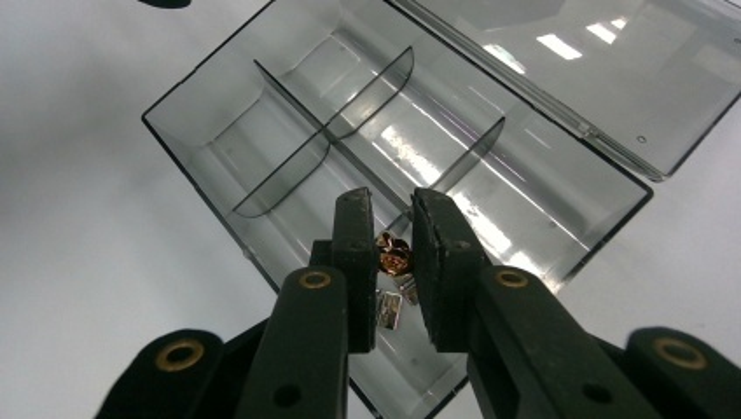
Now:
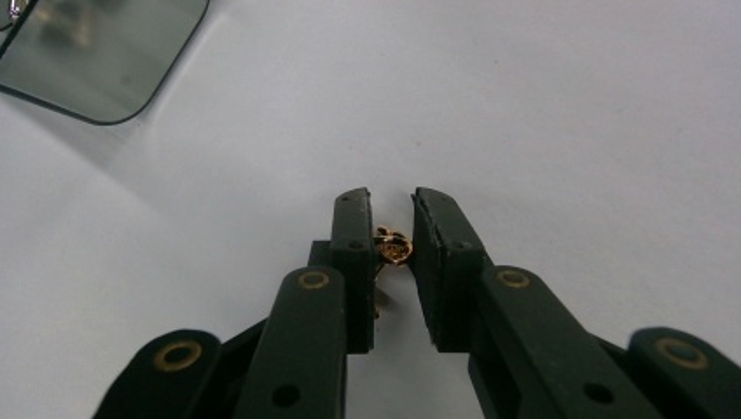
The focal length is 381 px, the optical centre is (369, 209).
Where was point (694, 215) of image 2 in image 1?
out of view
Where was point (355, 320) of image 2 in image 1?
on the gripper
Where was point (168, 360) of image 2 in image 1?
on the gripper
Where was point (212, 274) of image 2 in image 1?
out of view
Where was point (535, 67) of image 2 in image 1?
out of view
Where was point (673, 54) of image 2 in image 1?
out of view
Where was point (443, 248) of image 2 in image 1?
on the gripper
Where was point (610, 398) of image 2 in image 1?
on the gripper
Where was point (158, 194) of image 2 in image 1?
out of view
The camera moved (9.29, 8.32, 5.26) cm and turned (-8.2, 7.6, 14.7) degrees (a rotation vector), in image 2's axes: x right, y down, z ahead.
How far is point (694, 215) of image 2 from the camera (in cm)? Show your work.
In image 1: out of view, so can't triangulate
Depth ≈ 10.3 cm
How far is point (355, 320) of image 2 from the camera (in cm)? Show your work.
In image 1: it moves with the camera, so can't triangulate
Depth ≈ 7.2 cm
